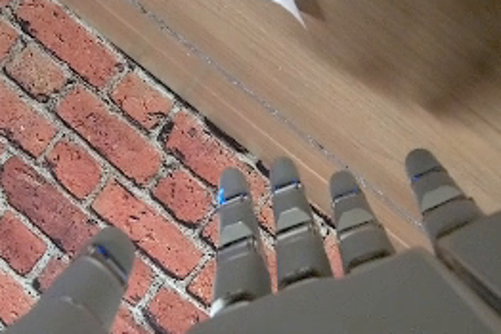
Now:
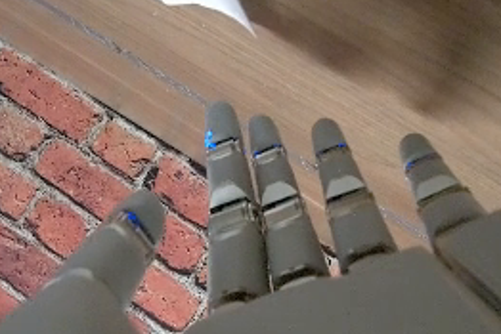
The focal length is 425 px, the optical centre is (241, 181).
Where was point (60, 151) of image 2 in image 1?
[81, 96]
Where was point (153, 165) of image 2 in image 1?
[169, 119]
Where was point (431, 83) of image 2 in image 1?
[428, 97]
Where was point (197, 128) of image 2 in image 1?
[214, 92]
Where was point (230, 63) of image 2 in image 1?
[249, 44]
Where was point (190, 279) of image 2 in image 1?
[195, 233]
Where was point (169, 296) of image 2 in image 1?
[173, 246]
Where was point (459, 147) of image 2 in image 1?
[448, 152]
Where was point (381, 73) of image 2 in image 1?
[384, 79]
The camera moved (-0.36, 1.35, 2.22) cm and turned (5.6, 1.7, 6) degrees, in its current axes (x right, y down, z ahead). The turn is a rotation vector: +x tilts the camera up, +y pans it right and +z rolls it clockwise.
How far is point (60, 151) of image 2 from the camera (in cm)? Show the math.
Same point in image 1: (81, 96)
Lens distortion: small, but non-square pixels can throw off triangulation
Depth by eye ≈ 63.3 cm
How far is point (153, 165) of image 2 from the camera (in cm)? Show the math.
Same point in image 1: (169, 119)
Lens distortion: small
Without the rotation = (169, 119) rotated by (-5.6, -1.7, -6) degrees = (153, 169)
Disparity in y = 169 - 165 = 4 px, too small to triangulate
Depth by eye ≈ 63.5 cm
